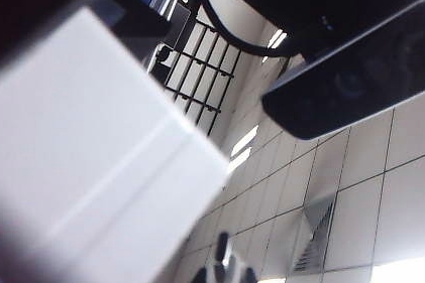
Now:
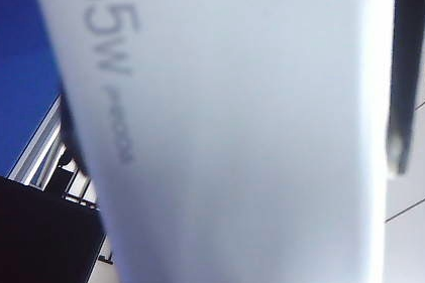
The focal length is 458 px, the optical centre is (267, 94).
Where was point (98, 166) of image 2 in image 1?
moved
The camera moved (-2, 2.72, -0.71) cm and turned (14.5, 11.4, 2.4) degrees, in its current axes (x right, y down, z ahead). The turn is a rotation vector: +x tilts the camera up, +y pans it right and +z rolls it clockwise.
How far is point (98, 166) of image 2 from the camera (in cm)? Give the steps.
Same point in image 1: it moved, so can't triangulate
Depth ≈ 7.2 cm
